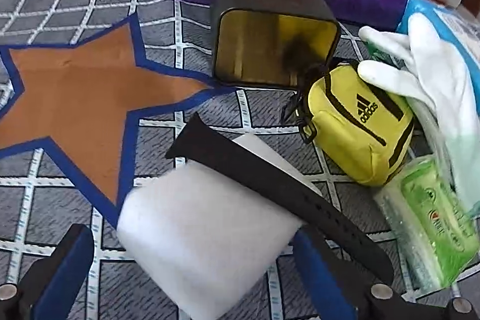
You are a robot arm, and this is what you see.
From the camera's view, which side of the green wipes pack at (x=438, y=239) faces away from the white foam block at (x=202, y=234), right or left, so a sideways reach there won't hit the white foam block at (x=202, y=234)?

Right

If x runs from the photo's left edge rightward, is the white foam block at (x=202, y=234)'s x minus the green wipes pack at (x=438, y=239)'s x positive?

No

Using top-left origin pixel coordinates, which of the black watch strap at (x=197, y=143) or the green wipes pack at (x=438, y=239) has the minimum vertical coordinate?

The black watch strap

